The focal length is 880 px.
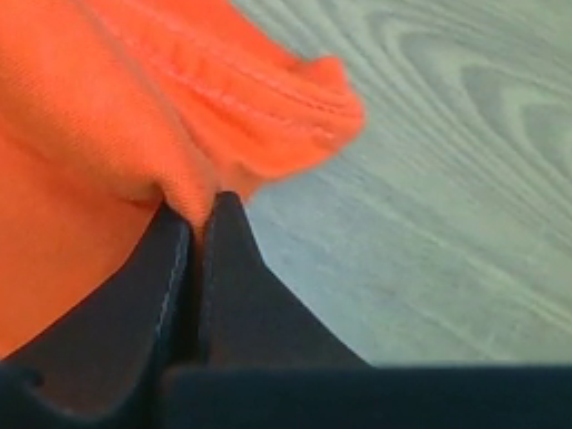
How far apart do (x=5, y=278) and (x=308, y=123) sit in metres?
0.082

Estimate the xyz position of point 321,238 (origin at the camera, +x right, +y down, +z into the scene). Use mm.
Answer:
(9, 6, 231)

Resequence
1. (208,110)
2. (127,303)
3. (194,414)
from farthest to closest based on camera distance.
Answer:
(208,110)
(127,303)
(194,414)

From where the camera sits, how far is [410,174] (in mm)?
240

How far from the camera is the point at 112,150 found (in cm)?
16.8

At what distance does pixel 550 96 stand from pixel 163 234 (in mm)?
165

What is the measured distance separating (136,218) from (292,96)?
50 millimetres

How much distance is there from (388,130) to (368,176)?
0.046ft

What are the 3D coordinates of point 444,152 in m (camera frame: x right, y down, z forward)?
(0.043, -0.017, 0.244)

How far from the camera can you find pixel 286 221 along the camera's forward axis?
0.228 m

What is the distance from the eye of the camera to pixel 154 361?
0.082 metres

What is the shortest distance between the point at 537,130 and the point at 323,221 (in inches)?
2.78

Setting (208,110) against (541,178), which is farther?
(541,178)

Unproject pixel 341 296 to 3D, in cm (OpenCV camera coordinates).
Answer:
(1.4, 2.1, 23.4)

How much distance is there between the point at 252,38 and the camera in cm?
21.8

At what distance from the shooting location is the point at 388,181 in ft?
0.780

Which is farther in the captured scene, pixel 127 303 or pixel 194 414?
pixel 127 303

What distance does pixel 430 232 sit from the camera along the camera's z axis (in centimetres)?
24.2

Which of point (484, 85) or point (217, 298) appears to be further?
point (484, 85)

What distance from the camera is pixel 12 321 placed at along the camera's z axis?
0.196 metres

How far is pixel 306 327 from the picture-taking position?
92 millimetres

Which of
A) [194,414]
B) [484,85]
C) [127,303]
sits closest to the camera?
[194,414]

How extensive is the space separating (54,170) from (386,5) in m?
0.102
